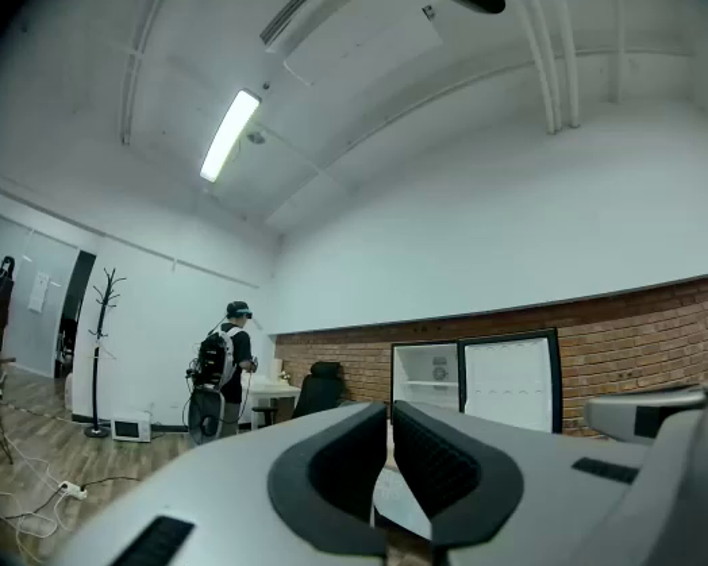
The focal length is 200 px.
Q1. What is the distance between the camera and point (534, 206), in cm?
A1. 101.5 cm

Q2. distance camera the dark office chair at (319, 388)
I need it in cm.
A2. 189.7 cm

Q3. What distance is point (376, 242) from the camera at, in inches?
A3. 77.9 in

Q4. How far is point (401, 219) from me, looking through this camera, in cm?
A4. 183.4 cm

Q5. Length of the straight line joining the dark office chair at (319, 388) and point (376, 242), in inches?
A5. 61.3 in

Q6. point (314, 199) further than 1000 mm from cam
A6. yes

